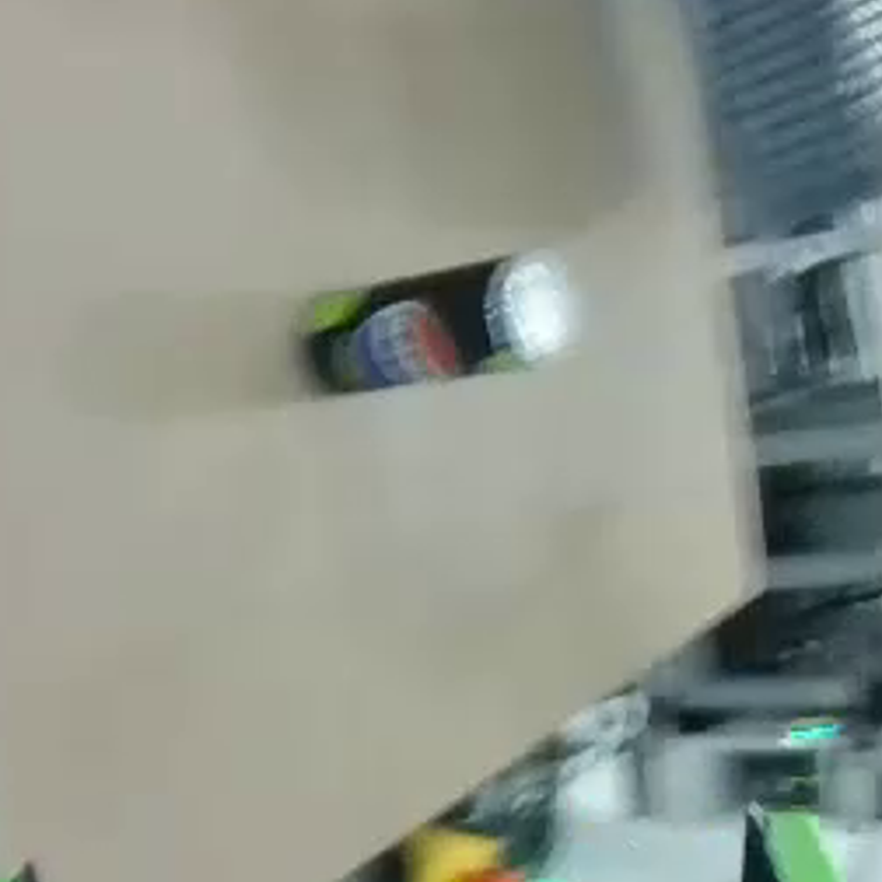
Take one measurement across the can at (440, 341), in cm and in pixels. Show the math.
True size: about 5.2 cm
Edges: (430, 276), (447, 380)
Apparent size = sqrt((447 - 430)^2 + (380 - 276)^2) = 105 px
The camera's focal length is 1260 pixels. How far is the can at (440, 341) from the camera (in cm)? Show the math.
Depth = focal length * true size / apparent size = 1260 * 5.2 / 105 = 62.4 cm
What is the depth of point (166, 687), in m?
0.59
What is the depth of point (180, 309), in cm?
60.2
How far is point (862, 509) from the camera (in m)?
3.04
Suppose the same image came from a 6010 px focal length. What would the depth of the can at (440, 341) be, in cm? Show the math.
Depth = focal length * true size / apparent size = 6010 * 5.2 / 105 = 297.6 cm
